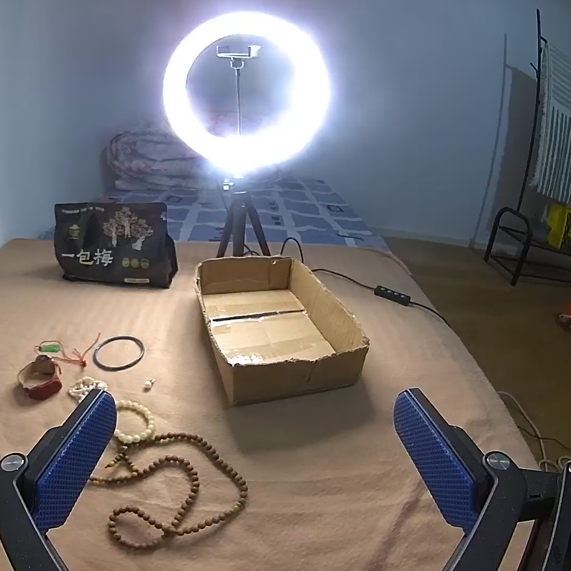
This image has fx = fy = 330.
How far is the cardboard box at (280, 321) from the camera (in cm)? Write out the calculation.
Actual size ≈ 18.8 cm
Edge pixels: (209, 335), (346, 310)
Size in the image = √((346 - 209)² + (335 - 310)²) = 139 px
Distance from the camera = focal length × actual size / size in the image = 330 × 18.8 / 139 = 44.6 cm
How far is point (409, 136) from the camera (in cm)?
157.6
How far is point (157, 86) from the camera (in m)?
1.39
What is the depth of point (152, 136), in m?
1.13
